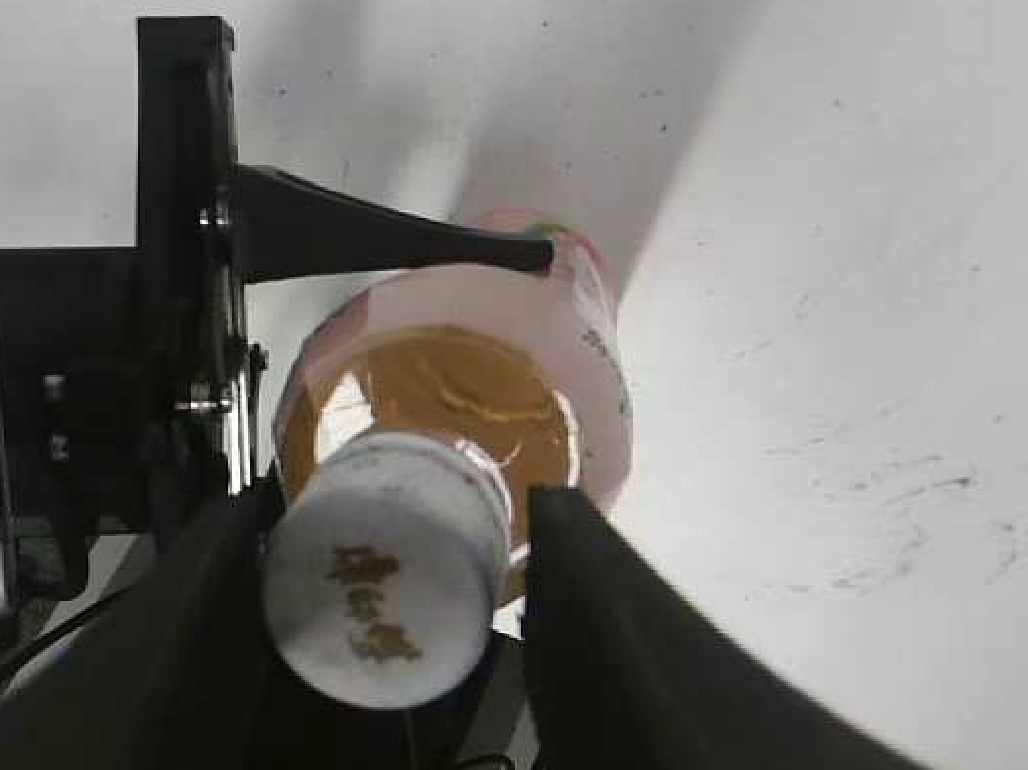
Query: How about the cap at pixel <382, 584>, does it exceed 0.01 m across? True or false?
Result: true
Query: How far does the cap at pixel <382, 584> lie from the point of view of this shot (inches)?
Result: 4.4
